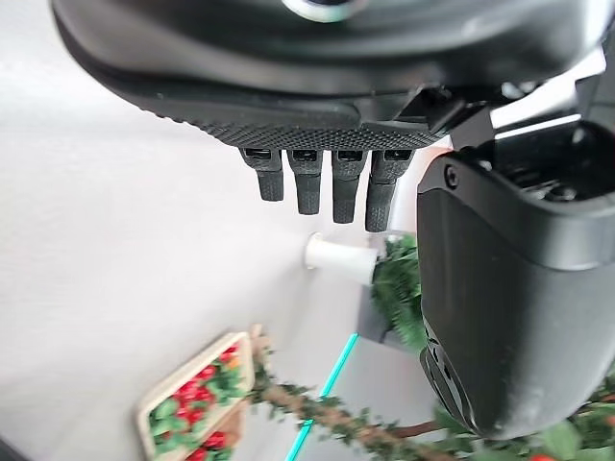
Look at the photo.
**Question:** Using depth, how far is point (328,422) from point (7,271)?
**Answer:** 1.101 meters.

**Question:** From the camera's point of view, which is nearer: point (328,422) or point (83,266)?
**Answer:** Point (83,266).

**Question:** From the camera, how far is point (547,329)?
**Answer:** 0.063 meters.

**Question:** Depth of point (310,204) from the viewer?
**Answer:** 0.164 meters.

**Question:** Point (215,102) and point (7,271): which one is nearer to the camera?
**Answer:** Point (215,102).

**Question:** In this picture, how far from the camera is point (449,351)?
**Answer:** 0.095 meters.

